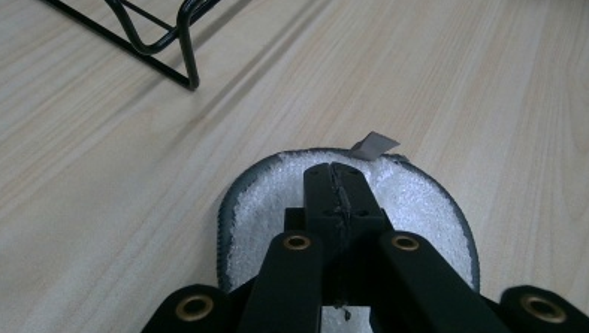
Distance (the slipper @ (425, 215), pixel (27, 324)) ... 13.9 centimetres
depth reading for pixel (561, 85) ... 18.8 centimetres
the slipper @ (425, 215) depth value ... 12.4 centimetres
